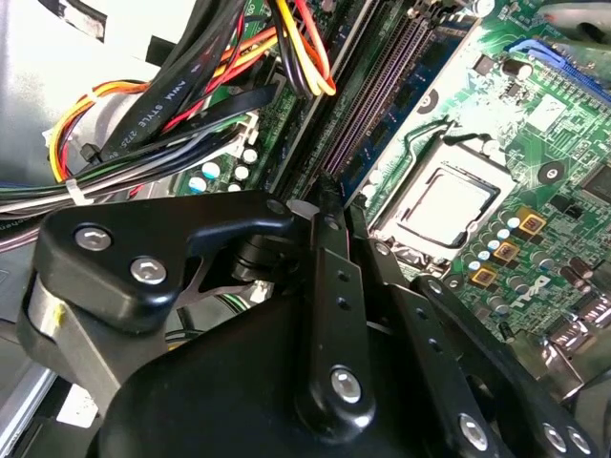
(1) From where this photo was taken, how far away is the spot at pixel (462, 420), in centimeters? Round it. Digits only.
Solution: 7
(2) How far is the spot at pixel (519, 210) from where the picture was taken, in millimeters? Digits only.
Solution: 184
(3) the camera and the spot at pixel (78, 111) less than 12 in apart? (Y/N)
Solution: Y.
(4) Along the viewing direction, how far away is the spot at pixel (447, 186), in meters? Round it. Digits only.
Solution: 0.17
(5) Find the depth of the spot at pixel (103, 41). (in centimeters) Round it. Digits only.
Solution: 10
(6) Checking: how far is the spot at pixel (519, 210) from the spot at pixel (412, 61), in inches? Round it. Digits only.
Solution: 4
